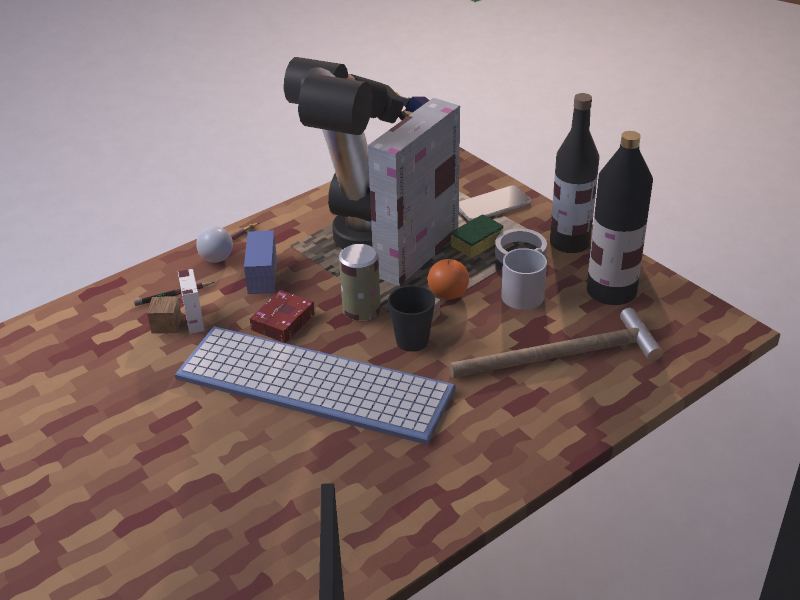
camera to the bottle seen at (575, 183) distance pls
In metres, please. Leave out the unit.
1.92
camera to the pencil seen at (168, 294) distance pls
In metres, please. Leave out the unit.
1.93
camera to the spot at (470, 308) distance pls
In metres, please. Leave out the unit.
1.89
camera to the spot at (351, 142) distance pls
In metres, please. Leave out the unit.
1.84
